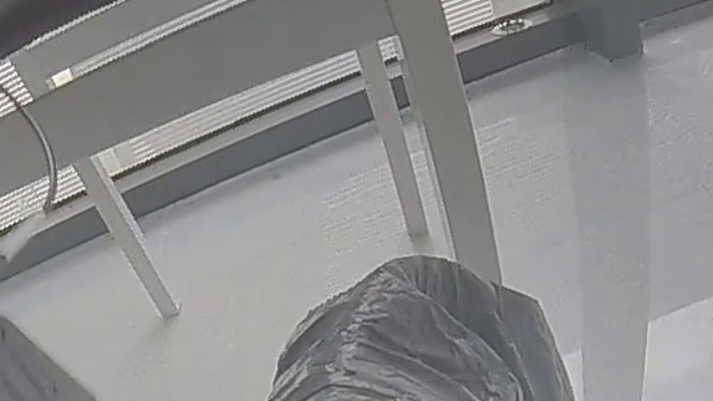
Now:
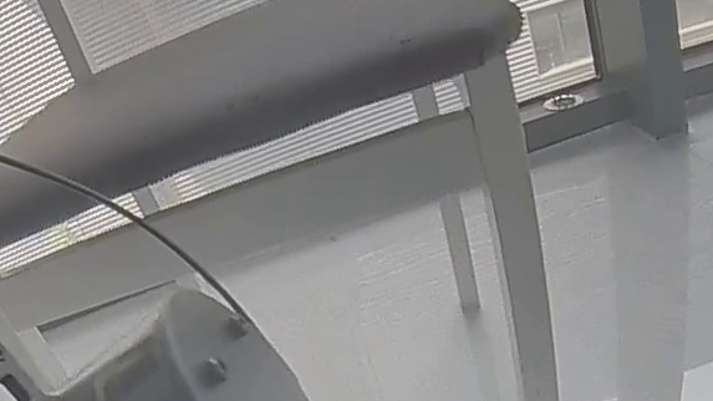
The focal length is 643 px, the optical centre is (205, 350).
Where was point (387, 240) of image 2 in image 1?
[332, 177]
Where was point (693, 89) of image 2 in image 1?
[647, 10]
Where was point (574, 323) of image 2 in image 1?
[529, 242]
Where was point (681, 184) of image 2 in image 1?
[638, 104]
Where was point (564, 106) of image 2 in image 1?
[512, 30]
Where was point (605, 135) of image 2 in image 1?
[557, 59]
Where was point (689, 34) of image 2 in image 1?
out of view
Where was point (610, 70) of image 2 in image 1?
out of view
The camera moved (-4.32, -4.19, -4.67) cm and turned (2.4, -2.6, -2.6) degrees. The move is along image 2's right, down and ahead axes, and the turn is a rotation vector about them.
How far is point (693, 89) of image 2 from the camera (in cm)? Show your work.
Same point in image 1: (647, 10)
Lens distortion: too large to triangulate
Depth by eye ≈ 90.9 cm
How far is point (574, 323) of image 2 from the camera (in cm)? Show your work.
Same point in image 1: (529, 242)
Lens distortion: too large to triangulate
Depth by eye ≈ 70.0 cm
